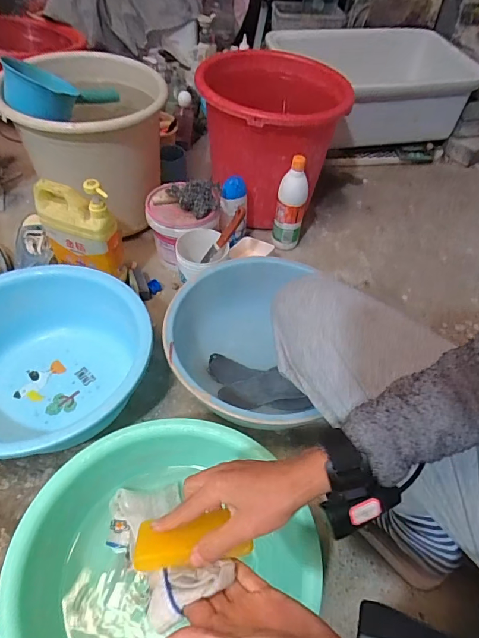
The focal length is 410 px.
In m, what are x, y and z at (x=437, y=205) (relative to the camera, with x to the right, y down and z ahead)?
(0.586, -0.325, 1.222)

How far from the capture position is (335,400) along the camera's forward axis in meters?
0.47

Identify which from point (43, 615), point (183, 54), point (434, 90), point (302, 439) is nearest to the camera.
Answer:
point (43, 615)

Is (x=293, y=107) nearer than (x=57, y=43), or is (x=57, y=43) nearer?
(x=293, y=107)

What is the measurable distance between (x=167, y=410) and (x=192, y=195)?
0.44 meters

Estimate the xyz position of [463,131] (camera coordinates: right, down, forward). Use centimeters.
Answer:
(72.2, -58.8, 135.6)

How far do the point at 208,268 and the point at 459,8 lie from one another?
4.332 feet

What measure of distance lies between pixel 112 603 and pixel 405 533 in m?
0.40

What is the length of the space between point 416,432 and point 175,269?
732 mm

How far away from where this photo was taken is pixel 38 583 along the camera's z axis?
1.521ft

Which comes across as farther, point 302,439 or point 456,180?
point 456,180

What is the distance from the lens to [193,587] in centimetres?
29.8

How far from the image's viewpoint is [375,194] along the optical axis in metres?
1.22

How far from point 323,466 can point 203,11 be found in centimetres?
161.7

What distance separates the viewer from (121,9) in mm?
1331

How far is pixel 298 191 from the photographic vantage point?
36.62 inches

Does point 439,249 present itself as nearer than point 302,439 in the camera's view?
No

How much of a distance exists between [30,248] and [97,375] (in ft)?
1.17

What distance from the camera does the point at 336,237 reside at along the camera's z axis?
110.2cm

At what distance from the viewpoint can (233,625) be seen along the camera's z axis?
0.910ft

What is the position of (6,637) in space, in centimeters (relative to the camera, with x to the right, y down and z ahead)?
(-25.1, 34.5, 40.6)

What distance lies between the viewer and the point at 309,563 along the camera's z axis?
0.47m

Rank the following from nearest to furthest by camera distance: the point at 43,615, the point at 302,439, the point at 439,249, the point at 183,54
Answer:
the point at 43,615 → the point at 302,439 → the point at 439,249 → the point at 183,54
